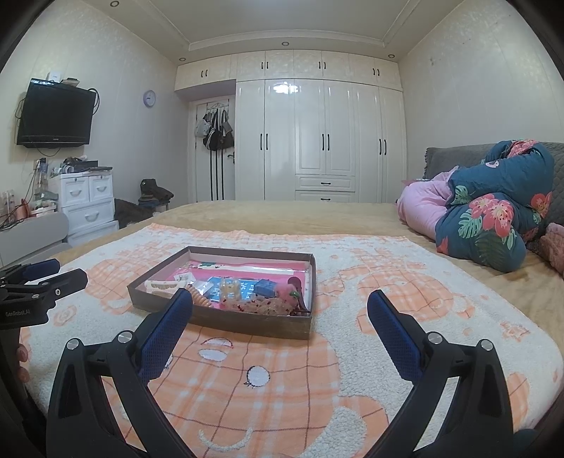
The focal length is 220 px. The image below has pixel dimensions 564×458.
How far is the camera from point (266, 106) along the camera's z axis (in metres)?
2.511

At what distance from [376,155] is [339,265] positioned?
8.535 feet

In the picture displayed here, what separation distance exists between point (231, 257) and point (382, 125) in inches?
113.12

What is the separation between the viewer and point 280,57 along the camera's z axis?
7.513ft

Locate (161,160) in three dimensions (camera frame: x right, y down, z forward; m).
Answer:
(-1.623, -0.989, 2.544)

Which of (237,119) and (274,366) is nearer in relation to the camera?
(274,366)

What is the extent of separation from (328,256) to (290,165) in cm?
234.3

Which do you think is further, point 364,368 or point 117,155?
point 117,155

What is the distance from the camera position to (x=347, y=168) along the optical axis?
2629 millimetres

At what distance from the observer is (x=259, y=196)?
280.7 centimetres

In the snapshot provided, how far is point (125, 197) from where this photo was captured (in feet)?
6.278

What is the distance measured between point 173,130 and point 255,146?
4.391 feet

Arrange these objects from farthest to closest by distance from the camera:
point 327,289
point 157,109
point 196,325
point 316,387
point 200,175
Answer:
point 200,175
point 157,109
point 327,289
point 196,325
point 316,387

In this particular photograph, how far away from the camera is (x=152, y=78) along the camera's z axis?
6.244ft

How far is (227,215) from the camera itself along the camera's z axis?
1.125 meters

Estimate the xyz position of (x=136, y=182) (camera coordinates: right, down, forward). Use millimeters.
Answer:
(-1668, -579, 2072)

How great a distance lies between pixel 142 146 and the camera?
210.0 centimetres
